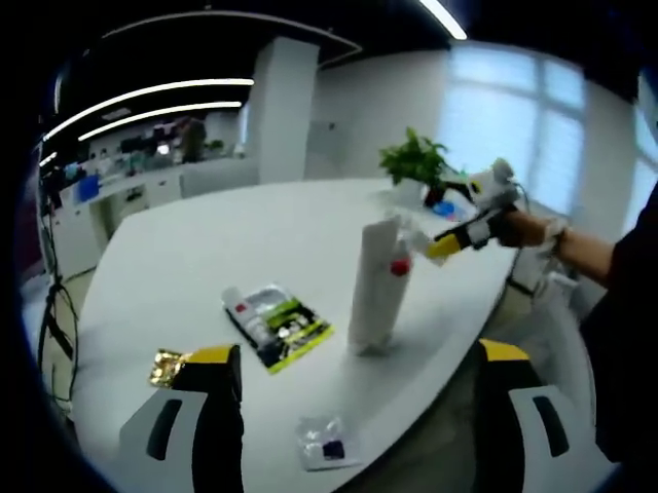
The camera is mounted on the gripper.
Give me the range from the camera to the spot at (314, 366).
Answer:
About 0.25 meters.
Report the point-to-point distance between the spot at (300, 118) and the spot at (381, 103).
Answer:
About 1.09 meters.
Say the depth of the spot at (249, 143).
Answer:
About 2.43 meters.
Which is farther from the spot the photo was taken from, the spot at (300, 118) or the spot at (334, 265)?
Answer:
The spot at (300, 118).
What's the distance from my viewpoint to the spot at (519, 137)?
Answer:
About 1.43 meters.
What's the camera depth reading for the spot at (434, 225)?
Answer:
About 0.81 meters.
